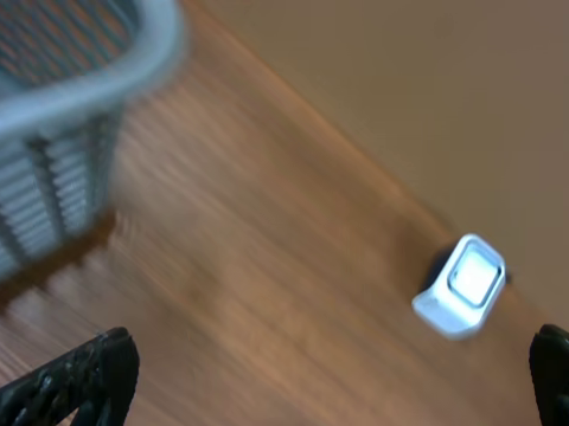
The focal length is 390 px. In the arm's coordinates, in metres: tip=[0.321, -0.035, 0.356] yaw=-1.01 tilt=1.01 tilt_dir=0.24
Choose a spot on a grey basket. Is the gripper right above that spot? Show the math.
Grey basket: pixel (59, 57)
Going straight down, the gripper lands at: (168, 394)
Offset right in the picture ≈ -0.155 m
Offset up in the picture ≈ 0.255 m
Picture right, in the arm's axes = (cos(yaw), sin(yaw)) = (cos(-1.01), sin(-1.01)) = (0.532, -0.847)
Picture up, in the arm's axes = (-sin(yaw), cos(yaw)) = (0.847, 0.532)
Move = offset right × picture right + offset up × picture up = -0.155 × (0.532, -0.847) + 0.255 × (0.847, 0.532) = (0.134, 0.267) m
Goal = tip + move = (0.321, -0.035) + (0.134, 0.267) = (0.455, 0.232) m
Length of the move = √(0.134² + 0.267²) = 0.299 m
Lined up (within 0.02 m)? 0.299 ≥ 0.02, so no
